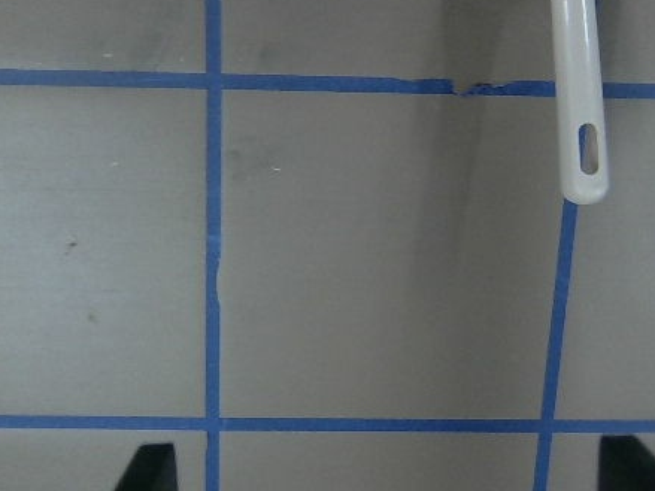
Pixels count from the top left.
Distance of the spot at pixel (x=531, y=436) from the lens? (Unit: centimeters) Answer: 51.2
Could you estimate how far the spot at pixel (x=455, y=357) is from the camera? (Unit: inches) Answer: 19.4
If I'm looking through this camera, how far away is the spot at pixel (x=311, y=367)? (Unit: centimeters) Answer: 49.2
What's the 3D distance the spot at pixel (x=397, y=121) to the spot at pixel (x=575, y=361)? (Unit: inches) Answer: 8.4
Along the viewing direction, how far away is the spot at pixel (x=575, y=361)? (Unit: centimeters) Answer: 49.7
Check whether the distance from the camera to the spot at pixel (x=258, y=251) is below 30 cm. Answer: no
